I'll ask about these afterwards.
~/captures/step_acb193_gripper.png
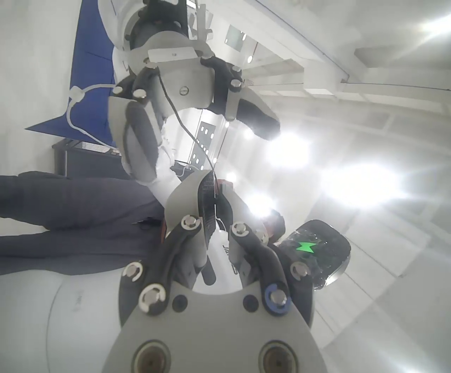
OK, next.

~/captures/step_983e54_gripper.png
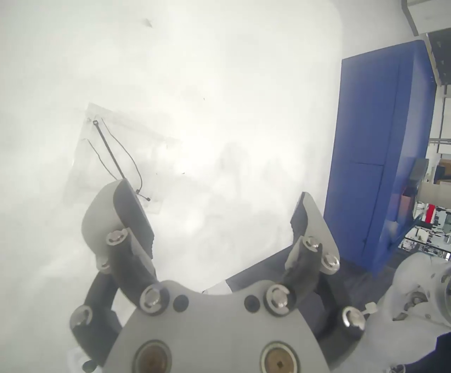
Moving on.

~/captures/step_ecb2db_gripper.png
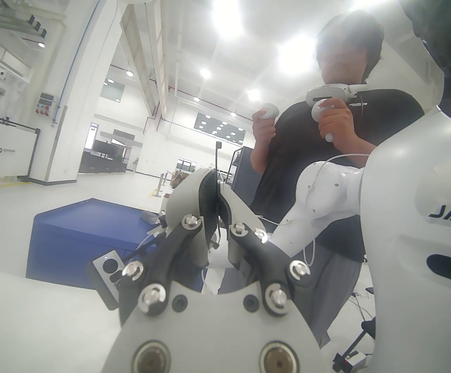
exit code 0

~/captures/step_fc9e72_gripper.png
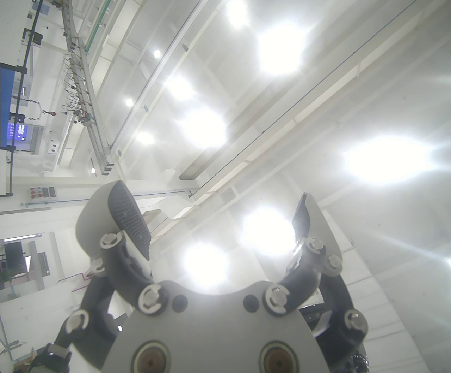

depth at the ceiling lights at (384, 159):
3.30m
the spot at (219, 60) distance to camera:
3.81m
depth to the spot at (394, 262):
3.47m
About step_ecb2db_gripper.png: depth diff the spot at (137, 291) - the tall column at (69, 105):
-3.12m
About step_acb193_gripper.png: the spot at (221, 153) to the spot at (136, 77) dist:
7.95m
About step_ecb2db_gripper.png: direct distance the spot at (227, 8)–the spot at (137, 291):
5.72m
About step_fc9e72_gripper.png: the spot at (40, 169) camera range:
4.26m
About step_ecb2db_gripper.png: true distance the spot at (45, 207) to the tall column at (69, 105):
2.16m
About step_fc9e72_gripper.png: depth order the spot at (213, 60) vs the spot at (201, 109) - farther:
the spot at (201, 109)
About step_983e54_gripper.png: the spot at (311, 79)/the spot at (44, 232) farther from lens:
the spot at (311, 79)
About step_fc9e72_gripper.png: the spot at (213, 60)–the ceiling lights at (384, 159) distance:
4.29m
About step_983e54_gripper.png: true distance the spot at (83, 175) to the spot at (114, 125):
0.07m
